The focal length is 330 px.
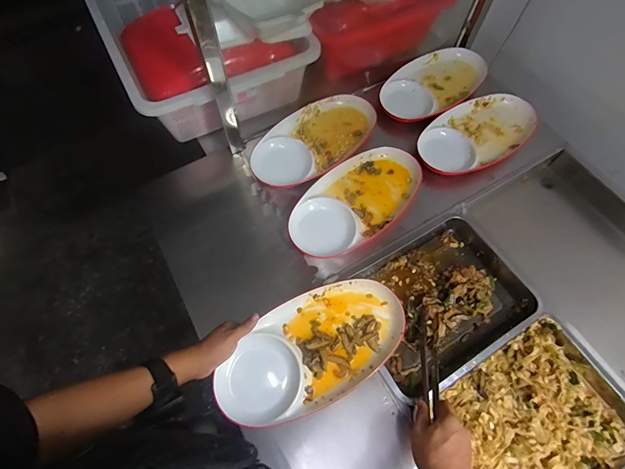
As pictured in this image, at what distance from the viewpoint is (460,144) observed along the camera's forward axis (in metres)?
0.81

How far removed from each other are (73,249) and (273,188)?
119.1cm

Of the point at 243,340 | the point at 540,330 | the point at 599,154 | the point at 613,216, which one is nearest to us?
the point at 243,340

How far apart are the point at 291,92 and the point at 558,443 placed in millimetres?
891

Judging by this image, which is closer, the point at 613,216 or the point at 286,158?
the point at 286,158

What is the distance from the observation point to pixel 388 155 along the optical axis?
0.81 meters

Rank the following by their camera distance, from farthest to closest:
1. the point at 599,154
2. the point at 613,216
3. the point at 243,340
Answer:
1. the point at 599,154
2. the point at 613,216
3. the point at 243,340

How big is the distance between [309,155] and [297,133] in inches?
3.40

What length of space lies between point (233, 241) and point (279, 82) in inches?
15.37

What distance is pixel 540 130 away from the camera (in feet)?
2.75

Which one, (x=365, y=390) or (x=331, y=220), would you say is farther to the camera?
(x=331, y=220)

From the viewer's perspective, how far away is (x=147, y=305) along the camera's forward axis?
138.9cm

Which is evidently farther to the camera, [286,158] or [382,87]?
[382,87]

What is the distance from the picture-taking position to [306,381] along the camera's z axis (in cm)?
56.4

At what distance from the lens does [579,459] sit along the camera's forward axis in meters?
0.55

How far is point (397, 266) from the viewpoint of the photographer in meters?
0.72

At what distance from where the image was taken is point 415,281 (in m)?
0.71

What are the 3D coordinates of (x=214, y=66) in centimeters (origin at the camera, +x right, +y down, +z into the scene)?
(-20.0, -34.2, 68.2)

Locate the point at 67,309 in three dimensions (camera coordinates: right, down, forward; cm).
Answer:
(-97.5, 30.0, 133.4)

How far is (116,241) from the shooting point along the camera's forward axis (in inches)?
58.34

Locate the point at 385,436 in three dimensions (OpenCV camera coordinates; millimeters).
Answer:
(125, 348, 577)

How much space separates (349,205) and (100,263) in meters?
1.23

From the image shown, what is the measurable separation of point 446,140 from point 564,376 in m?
0.54
